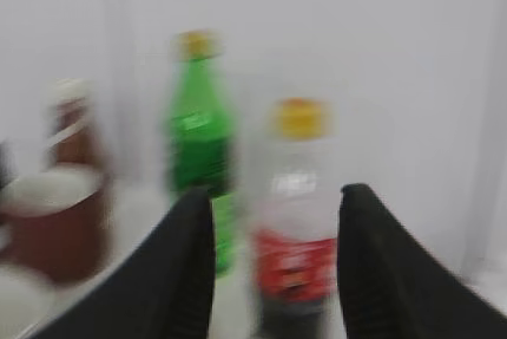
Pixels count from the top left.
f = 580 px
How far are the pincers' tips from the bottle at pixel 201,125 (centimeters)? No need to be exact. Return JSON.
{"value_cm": 34}
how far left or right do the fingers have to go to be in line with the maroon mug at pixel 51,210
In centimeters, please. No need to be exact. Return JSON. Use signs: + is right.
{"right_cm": -18}
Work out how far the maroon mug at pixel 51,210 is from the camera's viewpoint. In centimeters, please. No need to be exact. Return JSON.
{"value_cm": 47}
